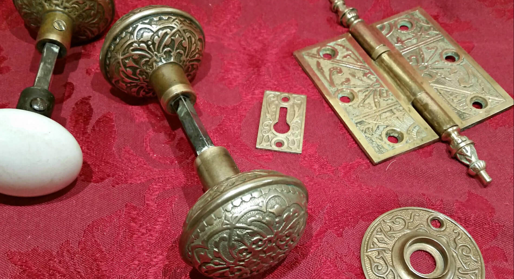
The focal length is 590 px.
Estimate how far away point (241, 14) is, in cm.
34.6
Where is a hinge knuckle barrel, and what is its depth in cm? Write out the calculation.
Location: (432, 113)
Endpoints: (416, 96), (447, 128)
Span in the image = √((447 − 416)² + (128 − 96)²) = 45 px
Physical span ≈ 2.3 cm
Distance = focal length × physical span ÷ span in the image = 590 × 2.3 ÷ 45 = 30.2 cm
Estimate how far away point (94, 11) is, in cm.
30.8
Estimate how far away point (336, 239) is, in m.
0.27
